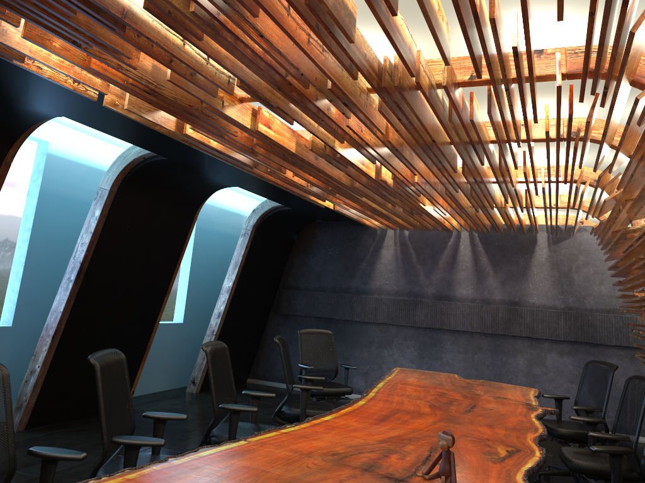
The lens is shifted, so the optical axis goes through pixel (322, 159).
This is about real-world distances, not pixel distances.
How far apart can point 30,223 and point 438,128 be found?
5129 millimetres

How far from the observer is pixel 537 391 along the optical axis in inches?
243

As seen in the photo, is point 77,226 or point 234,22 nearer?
point 234,22

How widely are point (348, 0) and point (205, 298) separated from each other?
8301 mm

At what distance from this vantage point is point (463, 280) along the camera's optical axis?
933 centimetres

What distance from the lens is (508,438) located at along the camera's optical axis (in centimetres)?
381

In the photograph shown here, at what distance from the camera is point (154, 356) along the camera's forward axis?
868 centimetres

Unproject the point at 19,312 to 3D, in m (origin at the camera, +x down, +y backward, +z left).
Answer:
(1.82, -6.51, 3.58)

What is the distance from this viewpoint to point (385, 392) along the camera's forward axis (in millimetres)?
5334

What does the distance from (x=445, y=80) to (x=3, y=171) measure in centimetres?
415

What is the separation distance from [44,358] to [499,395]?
4.87m

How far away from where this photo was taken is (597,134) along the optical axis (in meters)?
4.48

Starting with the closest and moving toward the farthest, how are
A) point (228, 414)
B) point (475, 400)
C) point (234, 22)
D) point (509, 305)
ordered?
point (234, 22) → point (228, 414) → point (475, 400) → point (509, 305)

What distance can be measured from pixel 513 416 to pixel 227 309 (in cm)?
553

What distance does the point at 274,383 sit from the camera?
10.1 m

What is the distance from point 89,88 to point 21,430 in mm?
4290

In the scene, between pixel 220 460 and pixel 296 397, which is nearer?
pixel 220 460

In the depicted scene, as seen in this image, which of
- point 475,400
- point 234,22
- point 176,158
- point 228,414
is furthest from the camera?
point 176,158

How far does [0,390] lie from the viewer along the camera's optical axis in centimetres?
276

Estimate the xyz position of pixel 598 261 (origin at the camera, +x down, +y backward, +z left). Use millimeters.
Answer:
(1607, -8644, -4322)

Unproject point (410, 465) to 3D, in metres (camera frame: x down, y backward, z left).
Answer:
(1.66, -2.98, -0.48)

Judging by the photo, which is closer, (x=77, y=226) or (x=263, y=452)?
(x=263, y=452)

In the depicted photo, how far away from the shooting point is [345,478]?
106 inches
